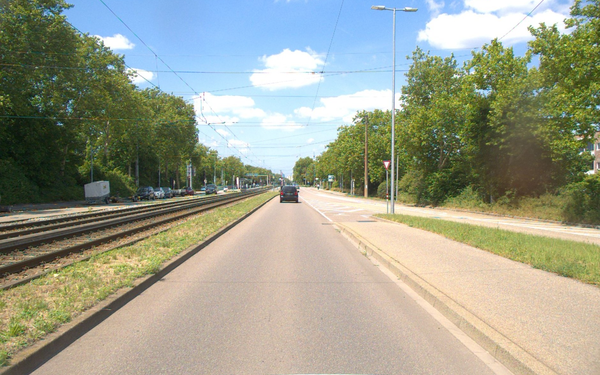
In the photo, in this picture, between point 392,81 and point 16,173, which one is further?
point 16,173

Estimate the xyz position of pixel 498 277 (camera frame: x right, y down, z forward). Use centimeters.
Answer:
(295, 127, 761)

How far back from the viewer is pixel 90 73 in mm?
52326

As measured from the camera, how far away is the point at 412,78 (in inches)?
1791

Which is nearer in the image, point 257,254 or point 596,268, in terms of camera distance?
point 596,268

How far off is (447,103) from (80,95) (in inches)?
1385

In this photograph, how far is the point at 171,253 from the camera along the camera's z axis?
1012 centimetres

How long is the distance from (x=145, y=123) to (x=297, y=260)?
6792 centimetres

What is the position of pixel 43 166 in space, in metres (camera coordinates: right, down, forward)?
(-23.04, -1.81, 46.38)

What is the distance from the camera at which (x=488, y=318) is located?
5409 millimetres

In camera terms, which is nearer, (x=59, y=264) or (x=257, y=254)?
(x=59, y=264)

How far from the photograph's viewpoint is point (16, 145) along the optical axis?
43.5m

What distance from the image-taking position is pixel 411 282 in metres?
8.11

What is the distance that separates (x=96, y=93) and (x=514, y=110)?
41.1 metres

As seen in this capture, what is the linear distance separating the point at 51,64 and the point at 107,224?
3378 centimetres

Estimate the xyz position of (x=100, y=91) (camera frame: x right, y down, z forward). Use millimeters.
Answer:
(-21618, -9849, 55761)

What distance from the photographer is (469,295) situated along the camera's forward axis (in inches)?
254

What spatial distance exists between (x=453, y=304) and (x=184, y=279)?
422cm

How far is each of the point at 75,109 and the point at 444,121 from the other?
120ft

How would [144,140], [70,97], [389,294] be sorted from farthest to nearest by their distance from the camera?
[144,140]
[70,97]
[389,294]

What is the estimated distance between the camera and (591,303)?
5.75 metres

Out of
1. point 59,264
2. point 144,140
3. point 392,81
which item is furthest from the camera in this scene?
point 144,140

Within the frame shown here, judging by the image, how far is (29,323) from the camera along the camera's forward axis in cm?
486
